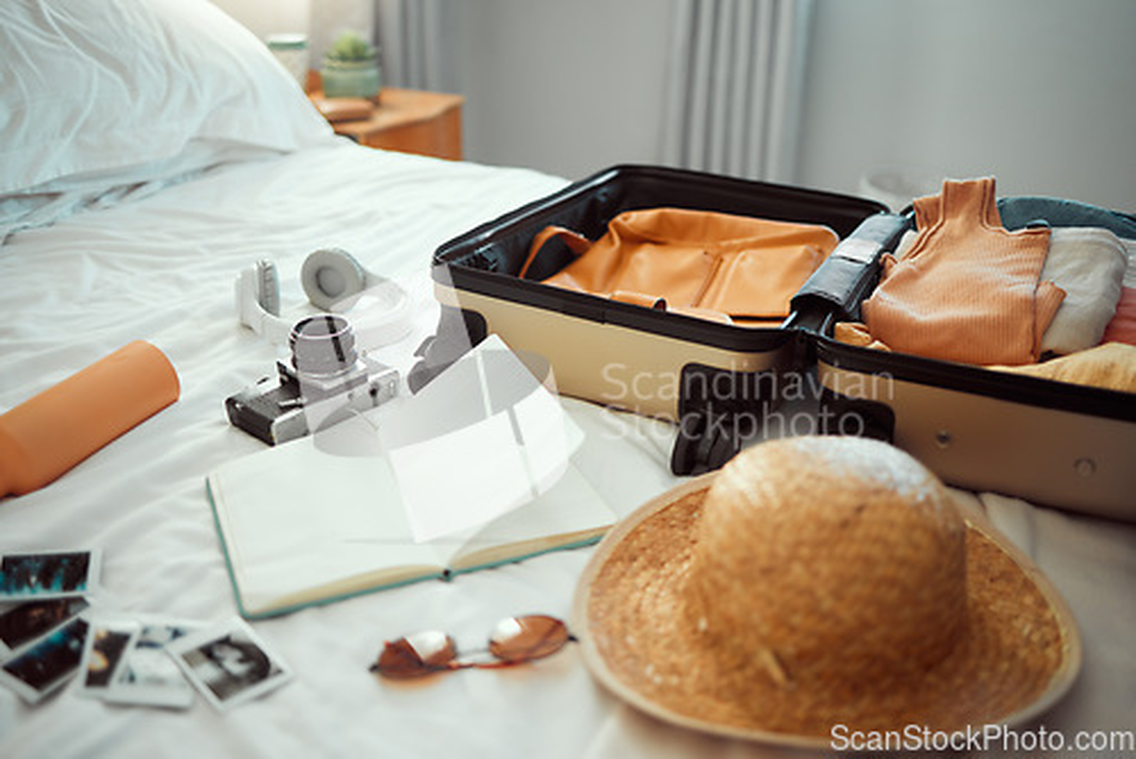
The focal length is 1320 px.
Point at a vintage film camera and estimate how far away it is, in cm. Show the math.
Location: (312, 385)
Edge pixels: (235, 426), (369, 357)
Apparent size = √((369 − 235)² + (426 − 357)²) = 151 px
Actual size ≈ 12.9 cm
Depth = focal length × actual size / apparent size = 1320 × 12.9 / 151 = 112.8 cm
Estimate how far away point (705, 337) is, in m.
1.096
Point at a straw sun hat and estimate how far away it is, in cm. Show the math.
Location: (821, 601)
Edge pixels: (580, 582), (1071, 623)
Apparent size = √((1071 − 580)² + (623 − 582)²) = 493 px
Actual size ≈ 30.7 cm
Depth = focal length × actual size / apparent size = 1320 × 30.7 / 493 = 82.2 cm
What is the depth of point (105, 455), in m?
1.104
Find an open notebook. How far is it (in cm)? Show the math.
Location: (385, 514)
Edge pixels: (221, 541), (575, 446)
Apparent size = √((575 − 221)² + (541 − 446)²) = 367 px
Actual size ≈ 28.6 cm
Depth = focal length × actual size / apparent size = 1320 × 28.6 / 367 = 102.9 cm
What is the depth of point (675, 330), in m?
1.108
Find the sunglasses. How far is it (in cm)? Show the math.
Location: (500, 648)
Edge pixels: (371, 666), (569, 632)
Apparent size = √((569 − 371)² + (666 − 632)²) = 201 px
Actual size ≈ 13.6 cm
Depth = focal length × actual size / apparent size = 1320 × 13.6 / 201 = 89.3 cm
